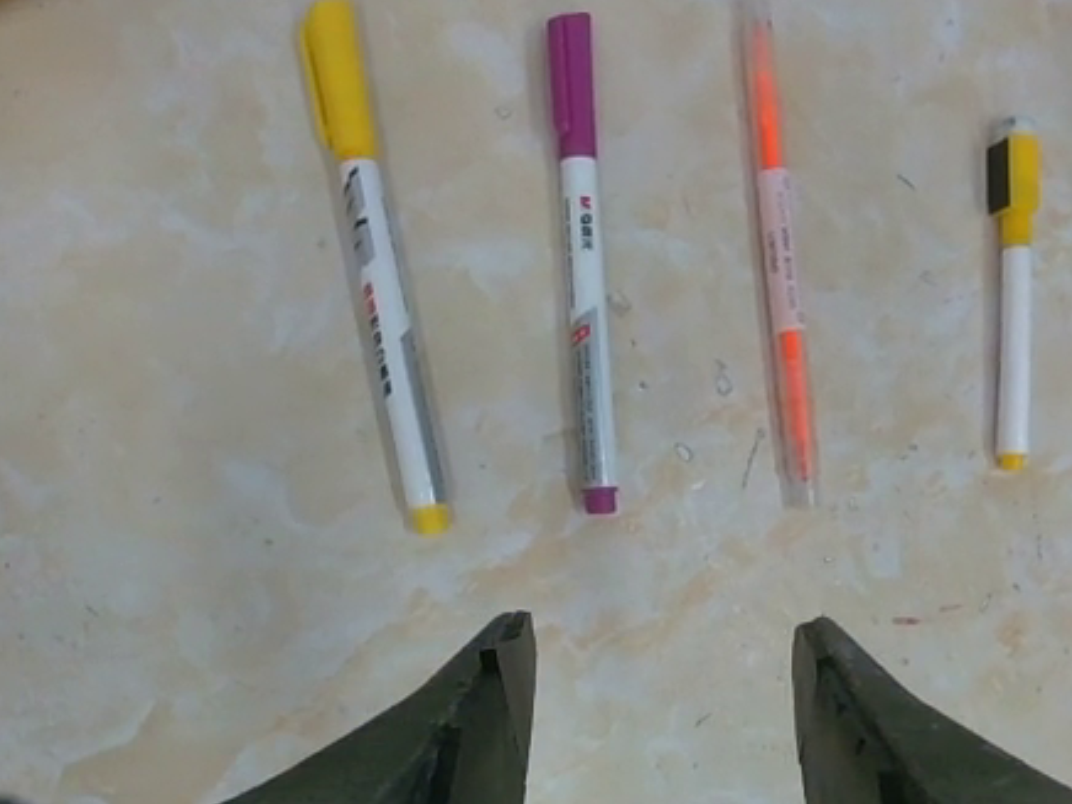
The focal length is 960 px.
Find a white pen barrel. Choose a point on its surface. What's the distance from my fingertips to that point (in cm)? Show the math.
Where the fingertips would meet: pixel (667, 644), depth ≈ 14.9 cm
White pen barrel: pixel (1011, 433), depth ≈ 31.2 cm
Forward = object depth - fingertip depth = 31.2 - 14.9 = 16.3 cm
Right of the fingertips ≈ 11.3 cm
Down from the fingertips ≈ -4.7 cm
Straight-line distance = sqrt(forward^2 + right^2 + down^2) = sqrt(16.3^2 + 11.3^2 + (-4.7)^2) = 20.4 cm
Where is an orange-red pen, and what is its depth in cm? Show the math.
Position in the image: (800, 446)
Edges: (754, 3), (804, 504)
Apparent size = sqrt((804 - 754)^2 + (504 - 3)^2) = 503 px
True size ≈ 15.4 cm
Distance from the camera = focal length * true size / apparent size = 960 * 15.4 / 503 = 29.4 cm
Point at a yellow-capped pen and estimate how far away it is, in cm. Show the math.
Position in the image: (330, 40)
Edges: (321, 0), (428, 533)
Apparent size = sqrt((428 - 321)^2 + (533 - 0)^2) = 544 px
True size ≈ 14.1 cm
Distance from the camera = focal length * true size / apparent size = 960 * 14.1 / 544 = 24.9 cm
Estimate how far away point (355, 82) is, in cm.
24.9
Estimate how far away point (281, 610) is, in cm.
25.4
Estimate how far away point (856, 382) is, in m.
0.303
